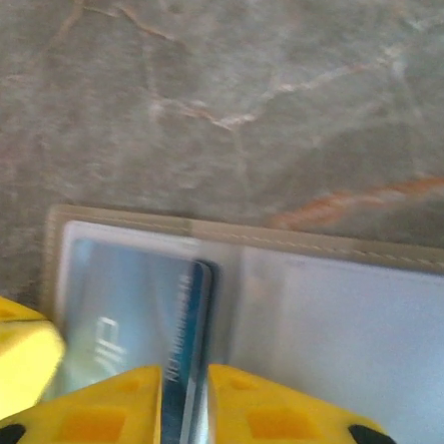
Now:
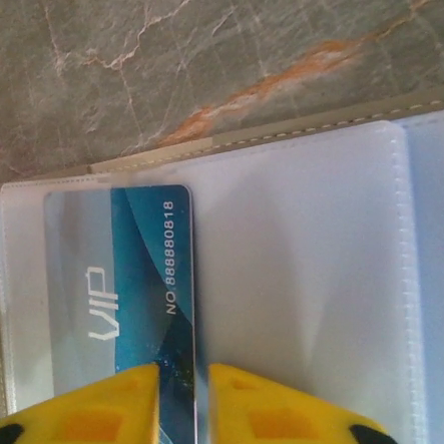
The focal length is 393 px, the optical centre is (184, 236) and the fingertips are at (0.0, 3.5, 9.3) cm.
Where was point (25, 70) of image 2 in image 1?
[110, 106]
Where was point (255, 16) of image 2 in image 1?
[415, 109]
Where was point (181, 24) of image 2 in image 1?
[319, 99]
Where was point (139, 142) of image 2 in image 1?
[247, 212]
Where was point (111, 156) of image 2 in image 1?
[208, 218]
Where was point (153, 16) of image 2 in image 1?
[283, 83]
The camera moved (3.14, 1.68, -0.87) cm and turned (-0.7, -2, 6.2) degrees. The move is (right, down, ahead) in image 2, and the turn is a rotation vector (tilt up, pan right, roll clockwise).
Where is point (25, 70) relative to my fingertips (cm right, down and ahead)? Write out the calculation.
In image 1: (110, 106)
Lens distortion: small
With the camera's turn undone = (110, 106) rotated by (0.7, 2, -6.2) degrees = (110, 110)
Disparity in x = 110 - 25 = 85 px
Pixels from centre = 110 - 184 = -74 px
Depth = (focal length * move right - pixels from centre * move ahead) / disparity = (393 * 3.14 - (-74) * (-0.87)) / 85 = (1234.02 - 64.38) / 85 = 1169.64 / 85 = 13.8 cm
Right of the camera = (x - centre x) * depth / focal length = (25 - 184) * 13.8 / 393 = -5.6 cm
Down from the camera = (y - centre y) * depth / focal length = (70 - 236) * 13.8 / 393 = -5.8 cm
From the fingertips = (right, down, depth) - fingertips = (-5.6, -5.8, 13.8) - (0.0, 3.5, 9.3) = (-5.6, -9.3, 4.5) cm
Between the fingers? no
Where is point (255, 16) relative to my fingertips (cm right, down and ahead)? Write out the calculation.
In image 1: (415, 109)
Lens distortion: small
With the camera's turn undone = (415, 109) rotated by (0.7, 2, -6.2) degrees = (419, 75)
Disparity in x = 419 - 255 = 164 px
Pixels from centre = 419 - 184 = 235 px
Depth = (focal length * move right - pixels from centre * move ahead) / disparity = (393 * 3.14 - 235 * (-0.87)) / 164 = (1234.02 - (-204.45)) / 164 = 1438.47 / 164 = 8.8 cm
Right of the camera = (x - centre x) * depth / focal length = (255 - 184) * 8.8 / 393 = 1.6 cm
Down from the camera = (y - centre y) * depth / focal length = (16 - 236) * 8.8 / 393 = -4.9 cm
From the fingertips = (right, down, depth) - fingertips = (1.6, -4.9, 8.8) - (0.0, 3.5, 9.3) = (1.6, -8.4, -0.5) cm
Between the fingers? no
